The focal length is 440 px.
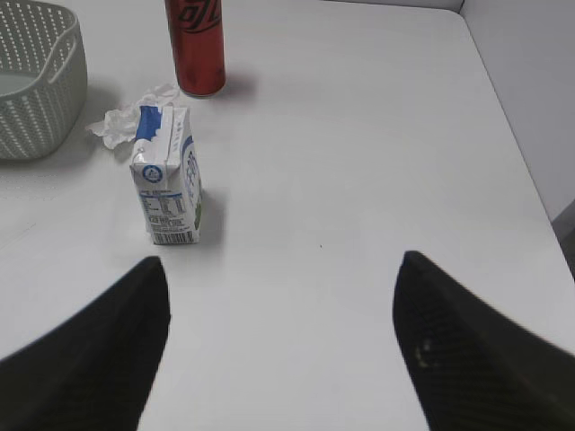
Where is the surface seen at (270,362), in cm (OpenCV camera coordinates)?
(-1.4, 12.0, 32.5)

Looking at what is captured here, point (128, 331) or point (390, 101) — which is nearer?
point (128, 331)

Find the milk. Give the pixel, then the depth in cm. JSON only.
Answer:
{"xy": [167, 174], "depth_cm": 30.7}

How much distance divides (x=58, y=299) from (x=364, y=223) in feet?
0.86

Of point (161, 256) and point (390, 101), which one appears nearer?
point (161, 256)

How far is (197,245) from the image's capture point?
1.252 ft

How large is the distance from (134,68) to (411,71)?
0.34 metres

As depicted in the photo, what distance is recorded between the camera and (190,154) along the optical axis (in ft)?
1.15

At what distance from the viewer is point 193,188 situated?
36.1 cm

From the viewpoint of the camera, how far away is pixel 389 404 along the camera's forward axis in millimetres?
313

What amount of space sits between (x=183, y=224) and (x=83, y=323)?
0.896ft

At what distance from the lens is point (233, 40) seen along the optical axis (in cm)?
57.0

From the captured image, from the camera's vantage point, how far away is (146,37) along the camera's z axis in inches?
22.13

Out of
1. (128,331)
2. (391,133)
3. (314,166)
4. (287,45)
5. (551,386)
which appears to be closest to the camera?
(551,386)

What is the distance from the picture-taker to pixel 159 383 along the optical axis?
12.25 inches

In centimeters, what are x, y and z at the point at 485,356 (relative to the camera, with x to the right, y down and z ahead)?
(3.3, 2.6, 7.5)

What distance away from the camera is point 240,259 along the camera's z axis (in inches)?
14.81

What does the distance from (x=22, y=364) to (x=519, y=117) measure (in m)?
0.53
